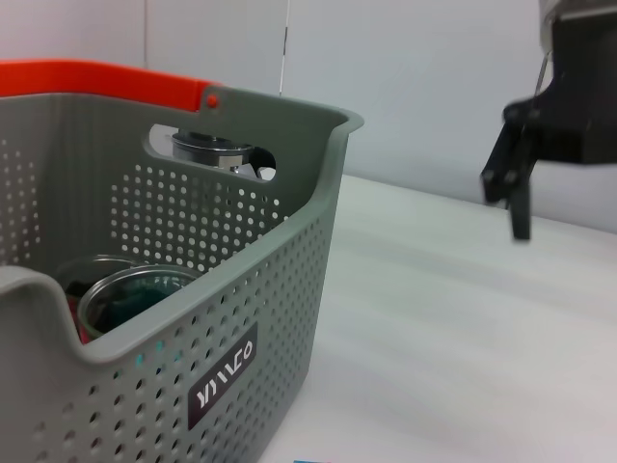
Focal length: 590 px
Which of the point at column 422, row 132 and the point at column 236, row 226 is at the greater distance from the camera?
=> the point at column 422, row 132
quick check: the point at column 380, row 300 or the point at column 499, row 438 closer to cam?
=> the point at column 499, row 438
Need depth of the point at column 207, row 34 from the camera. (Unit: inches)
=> ~37.1 inches
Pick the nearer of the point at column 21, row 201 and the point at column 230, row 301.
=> the point at column 230, row 301
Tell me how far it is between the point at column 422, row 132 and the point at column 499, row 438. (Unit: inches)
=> ~22.9 inches
